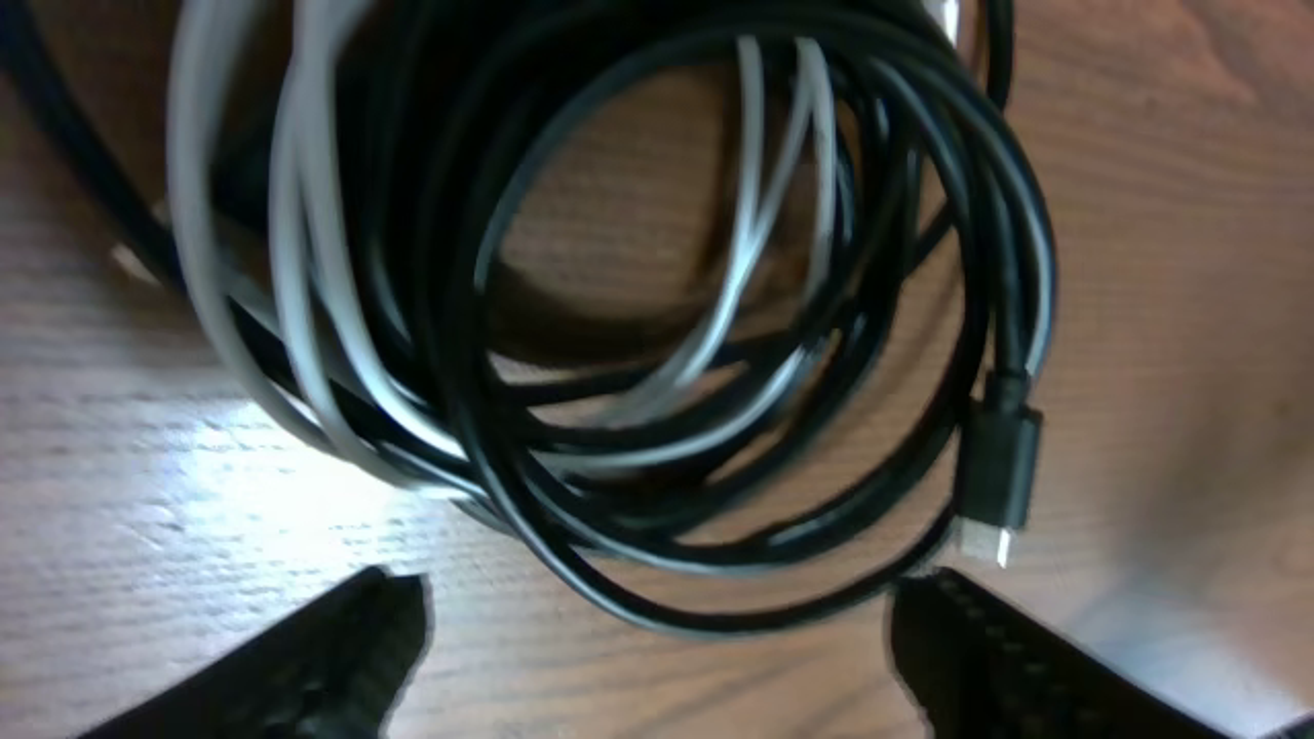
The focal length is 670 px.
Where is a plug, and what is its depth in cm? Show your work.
Position in the image: (1000, 423)
Edge pixels: (983, 559), (1009, 374)
Span in the image = √((1009 − 983)² + (559 − 374)²) = 187 px
True span ≈ 3.2 cm
Distance from the camera = focal length × true span / span in the image = 670 × 3.2 / 187 = 11.5 cm
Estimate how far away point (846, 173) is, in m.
0.123
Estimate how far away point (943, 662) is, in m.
0.087
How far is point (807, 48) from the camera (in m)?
0.109
